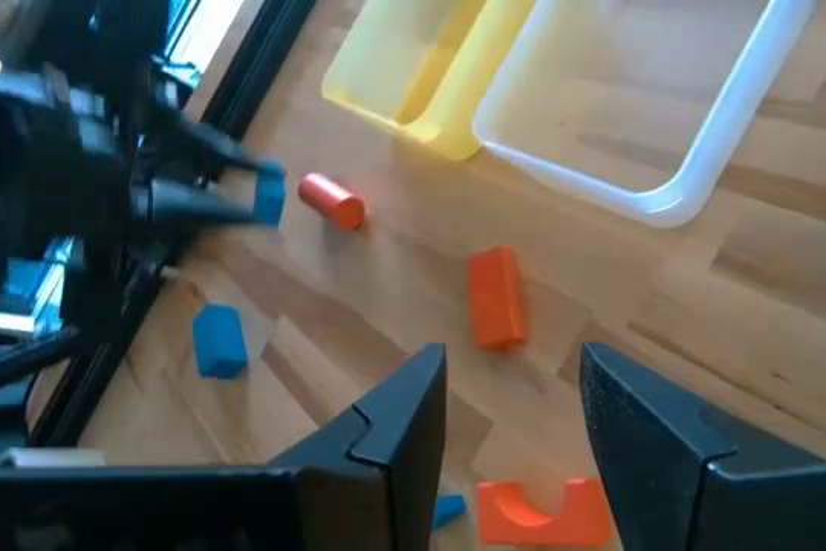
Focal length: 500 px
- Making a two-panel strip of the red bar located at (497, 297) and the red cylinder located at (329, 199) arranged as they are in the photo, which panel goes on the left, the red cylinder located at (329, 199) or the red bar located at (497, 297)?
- The red cylinder
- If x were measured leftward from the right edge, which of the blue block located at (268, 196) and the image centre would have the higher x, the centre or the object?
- The object
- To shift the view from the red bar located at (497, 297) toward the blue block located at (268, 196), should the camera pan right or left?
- Left
